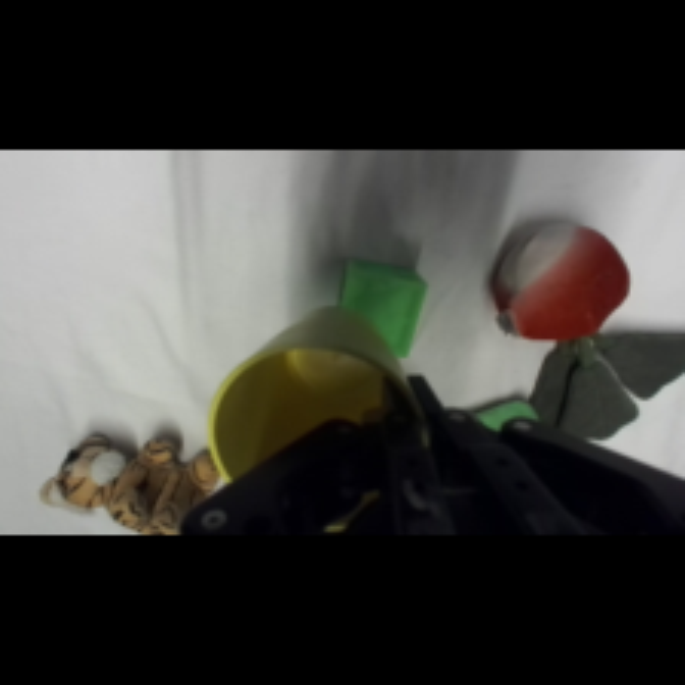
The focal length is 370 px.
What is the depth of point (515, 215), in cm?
28.0
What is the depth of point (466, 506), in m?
0.09
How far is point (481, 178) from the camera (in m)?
0.27
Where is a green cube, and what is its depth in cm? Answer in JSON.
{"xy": [389, 298], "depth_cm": 25.6}
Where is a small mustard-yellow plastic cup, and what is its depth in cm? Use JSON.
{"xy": [331, 365], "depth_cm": 20.5}
